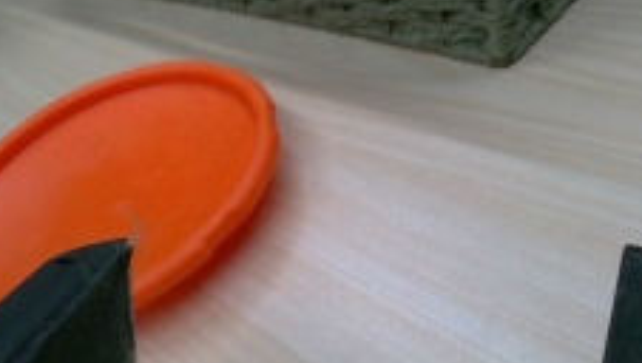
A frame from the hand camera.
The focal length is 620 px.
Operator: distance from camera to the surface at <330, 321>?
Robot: Close to 18.7 cm.
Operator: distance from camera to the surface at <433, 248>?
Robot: Close to 19.7 cm.
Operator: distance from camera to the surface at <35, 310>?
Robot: Close to 7.2 cm.
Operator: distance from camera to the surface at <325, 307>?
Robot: Close to 19.2 cm.
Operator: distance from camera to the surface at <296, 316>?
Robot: Close to 19.3 cm.
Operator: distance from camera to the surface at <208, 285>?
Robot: Close to 21.4 cm.
